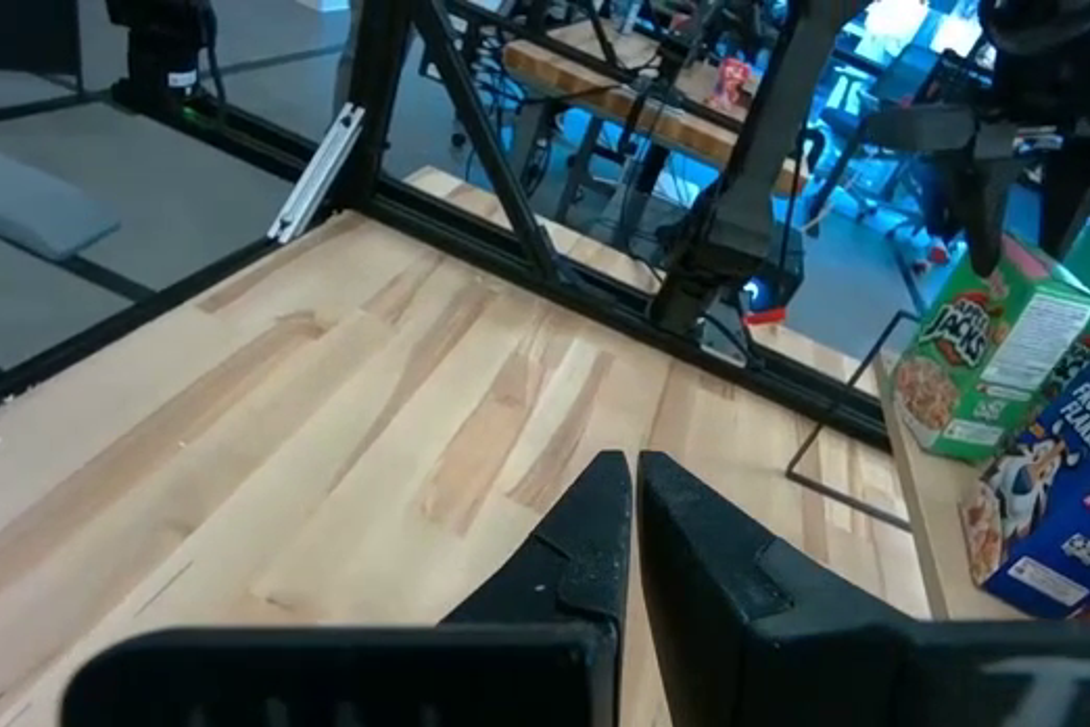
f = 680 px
The physical width of the green cereal box @ x=1005, y=322 comes out to 8.9 centimeters.
From one end to the other, the green cereal box @ x=1005, y=322 is roughly 13.1 centimeters.
The camera is separated from the green cereal box @ x=1005, y=322 by 38.6 centimeters.
